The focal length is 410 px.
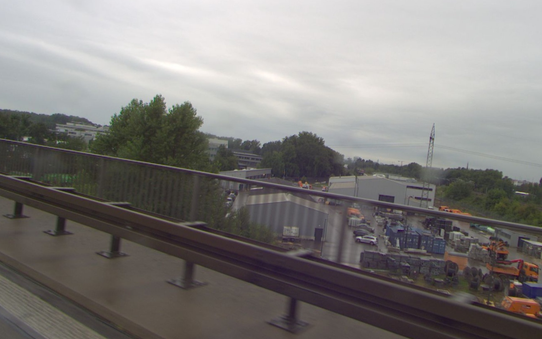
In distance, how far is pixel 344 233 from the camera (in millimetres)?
4151

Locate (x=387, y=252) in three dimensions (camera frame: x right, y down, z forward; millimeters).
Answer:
(18292, 12466, 62990)

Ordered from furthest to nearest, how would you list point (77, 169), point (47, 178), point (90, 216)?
1. point (47, 178)
2. point (77, 169)
3. point (90, 216)

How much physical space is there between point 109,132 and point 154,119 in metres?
5.40

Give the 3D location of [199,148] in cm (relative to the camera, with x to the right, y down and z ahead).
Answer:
(-593, -170, 3603)

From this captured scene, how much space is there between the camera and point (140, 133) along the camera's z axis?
3647 cm

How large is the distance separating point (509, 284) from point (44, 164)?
6241 centimetres

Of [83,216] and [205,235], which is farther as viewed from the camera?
[205,235]

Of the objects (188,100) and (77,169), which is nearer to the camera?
(77,169)

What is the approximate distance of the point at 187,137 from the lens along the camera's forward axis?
36.5 m

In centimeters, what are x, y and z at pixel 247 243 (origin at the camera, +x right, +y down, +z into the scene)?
(-333, 1035, 6092)

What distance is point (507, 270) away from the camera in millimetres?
59432

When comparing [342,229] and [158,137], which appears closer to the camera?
[342,229]

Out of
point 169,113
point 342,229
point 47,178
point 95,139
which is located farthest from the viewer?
point 95,139

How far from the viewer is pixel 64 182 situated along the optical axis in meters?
7.92

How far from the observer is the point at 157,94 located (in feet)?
122

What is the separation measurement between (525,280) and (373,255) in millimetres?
23317

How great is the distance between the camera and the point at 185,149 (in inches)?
1433

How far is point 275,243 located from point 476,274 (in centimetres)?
3025

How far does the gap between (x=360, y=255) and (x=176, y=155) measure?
1474 inches

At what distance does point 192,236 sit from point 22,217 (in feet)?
112

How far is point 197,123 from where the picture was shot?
36.7m

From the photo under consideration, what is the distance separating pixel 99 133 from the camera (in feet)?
126
